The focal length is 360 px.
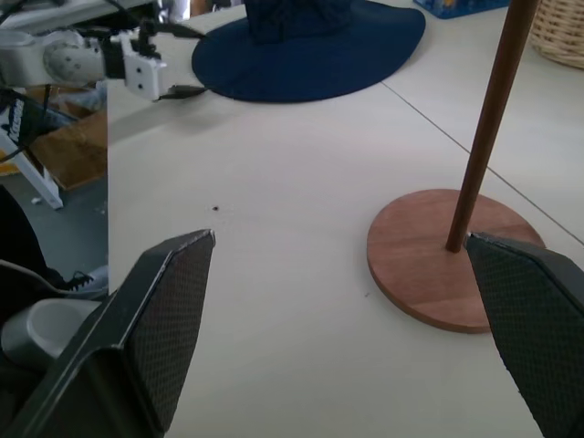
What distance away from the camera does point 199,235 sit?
3.58 inches

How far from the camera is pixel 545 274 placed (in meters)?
0.069

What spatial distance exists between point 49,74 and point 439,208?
0.448 m

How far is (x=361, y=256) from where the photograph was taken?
0.301m

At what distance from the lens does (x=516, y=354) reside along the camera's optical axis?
79 millimetres

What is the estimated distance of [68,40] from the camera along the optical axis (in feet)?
1.339

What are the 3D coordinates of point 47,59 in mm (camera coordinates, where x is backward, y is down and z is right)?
(-403, -180, -272)

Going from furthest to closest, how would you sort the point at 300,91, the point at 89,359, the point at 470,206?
the point at 300,91
the point at 470,206
the point at 89,359

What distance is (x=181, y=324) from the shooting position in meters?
0.077

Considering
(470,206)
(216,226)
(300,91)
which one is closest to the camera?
(470,206)

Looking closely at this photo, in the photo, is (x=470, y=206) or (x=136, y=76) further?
(x=136, y=76)

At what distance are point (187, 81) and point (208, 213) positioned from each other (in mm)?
302

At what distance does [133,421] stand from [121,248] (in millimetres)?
321

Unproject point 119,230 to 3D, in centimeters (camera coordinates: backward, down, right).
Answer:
(-37.1, 1.2, -17.4)

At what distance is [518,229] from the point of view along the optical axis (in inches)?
11.38

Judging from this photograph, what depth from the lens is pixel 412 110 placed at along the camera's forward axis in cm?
44.0

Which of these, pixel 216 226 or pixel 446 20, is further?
pixel 446 20

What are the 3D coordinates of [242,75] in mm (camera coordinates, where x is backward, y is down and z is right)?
(-542, -216, -68)

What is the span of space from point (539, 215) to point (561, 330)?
0.294 meters

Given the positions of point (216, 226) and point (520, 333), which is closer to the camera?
point (520, 333)

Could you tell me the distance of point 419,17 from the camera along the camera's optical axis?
0.601m

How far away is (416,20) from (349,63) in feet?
0.563

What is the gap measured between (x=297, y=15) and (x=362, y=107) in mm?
224
